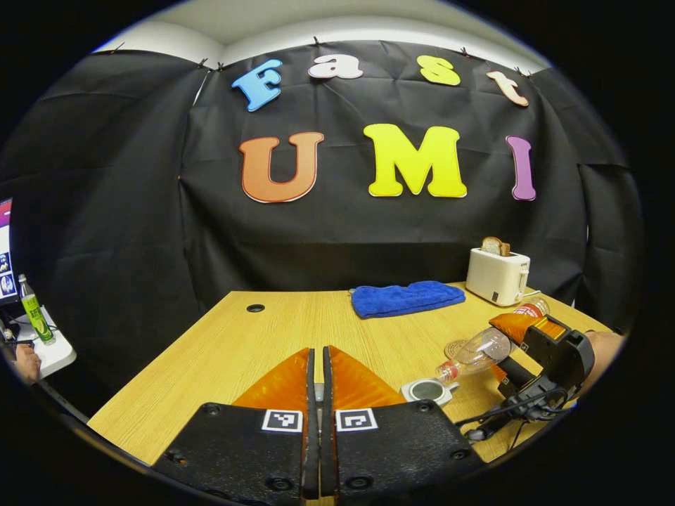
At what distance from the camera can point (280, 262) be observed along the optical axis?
0.730 meters

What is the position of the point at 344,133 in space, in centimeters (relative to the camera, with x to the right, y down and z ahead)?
(3.1, -46.7, 67.4)

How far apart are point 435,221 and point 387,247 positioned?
189mm

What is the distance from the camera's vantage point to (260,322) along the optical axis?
520 millimetres

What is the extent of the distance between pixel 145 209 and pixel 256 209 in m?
0.404

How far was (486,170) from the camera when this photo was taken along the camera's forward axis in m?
0.619

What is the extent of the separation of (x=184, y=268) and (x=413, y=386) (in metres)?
0.827

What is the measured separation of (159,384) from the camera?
22.6cm

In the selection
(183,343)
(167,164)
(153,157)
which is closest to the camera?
(183,343)

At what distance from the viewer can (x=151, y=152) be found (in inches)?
20.09

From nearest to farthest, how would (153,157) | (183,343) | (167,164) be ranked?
(183,343), (153,157), (167,164)

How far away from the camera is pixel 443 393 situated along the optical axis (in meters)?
0.199

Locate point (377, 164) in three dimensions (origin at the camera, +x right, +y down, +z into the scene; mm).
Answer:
(136, -327, 673)

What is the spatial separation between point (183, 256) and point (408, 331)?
0.792 meters

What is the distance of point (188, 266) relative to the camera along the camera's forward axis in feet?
2.337

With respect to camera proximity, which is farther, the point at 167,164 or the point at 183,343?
the point at 167,164

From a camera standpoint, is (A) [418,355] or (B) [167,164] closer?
(A) [418,355]

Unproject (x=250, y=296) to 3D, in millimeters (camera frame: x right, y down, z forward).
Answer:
(-285, 163, 691)

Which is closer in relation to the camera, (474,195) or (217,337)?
(217,337)

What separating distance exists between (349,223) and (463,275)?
46.2 centimetres

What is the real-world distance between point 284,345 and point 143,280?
21.93 inches

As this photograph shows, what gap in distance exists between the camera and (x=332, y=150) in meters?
0.685

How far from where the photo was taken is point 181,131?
23.97 inches
